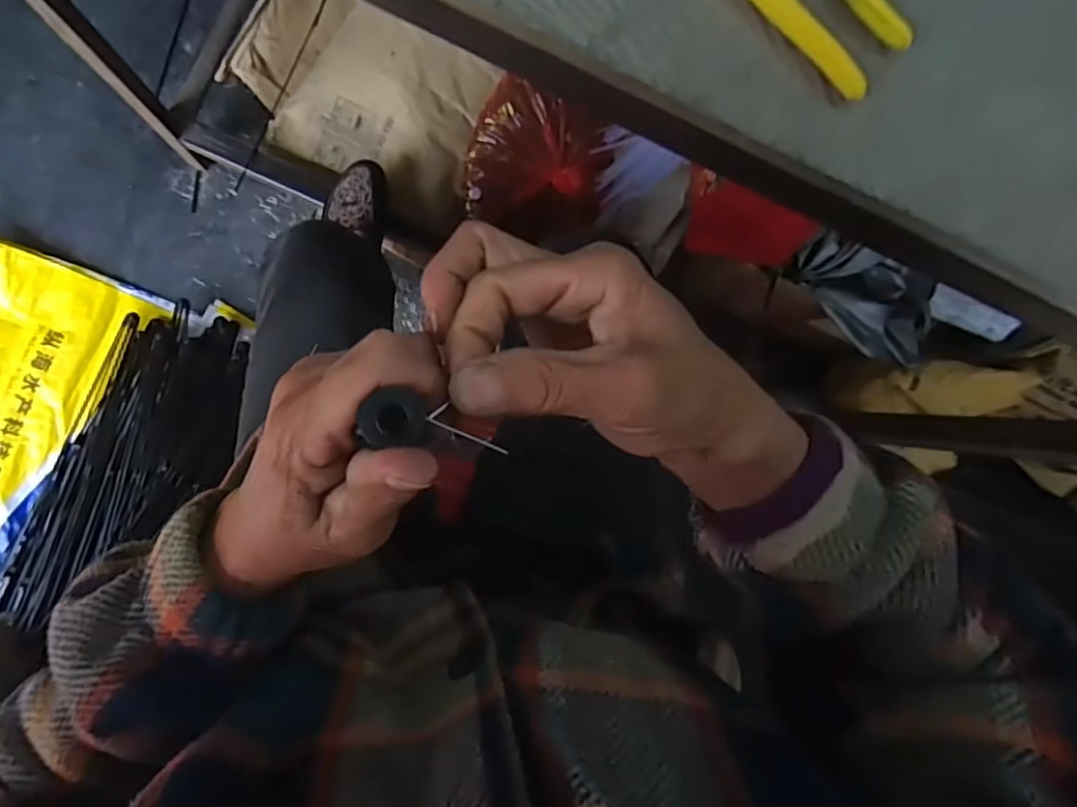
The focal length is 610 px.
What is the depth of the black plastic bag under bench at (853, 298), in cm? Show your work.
Endpoints: (789, 265), (928, 331)
Physical size ≈ 22.2 cm
Size in the image = √((928 - 789)² + (331 - 265)²) = 154 px
Distance = focal length · physical size / size in the image = 610 · 22.2 / 154 = 87.9 cm
